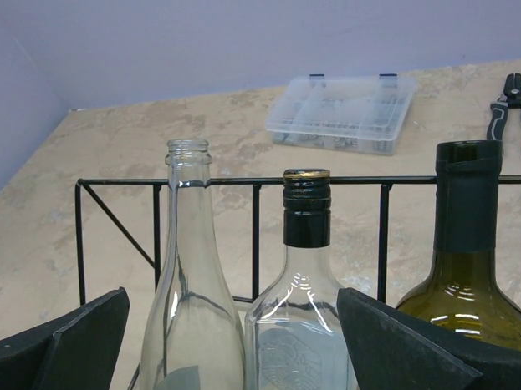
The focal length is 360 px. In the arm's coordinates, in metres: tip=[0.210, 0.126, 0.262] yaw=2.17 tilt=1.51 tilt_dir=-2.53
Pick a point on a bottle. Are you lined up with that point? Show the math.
Bottle: pixel (459, 301)
Where the gripper would land if lowered vertically: (283, 373)
Gap right in the picture ≈ 0.100 m
Gap up in the picture ≈ 0.017 m
Picture right, in the arm's axes = (cos(yaw), sin(yaw)) = (cos(2.17), sin(2.17)) = (-0.564, 0.826)
Picture up, in the arm's axes = (-sin(yaw), cos(yaw)) = (-0.826, -0.564)
Move = gap right · picture right + gap up · picture up = 0.100 · (-0.564, 0.826) + 0.017 · (-0.826, -0.564) = (-0.070, 0.073) m
New position = tip + move = (0.210, 0.126) + (-0.070, 0.073) = (0.140, 0.199) m
Distance to move = √((-0.070)² + 0.073²) = 0.101 m
Lined up (within 0.02 m)? 0.101 ≥ 0.02, so no
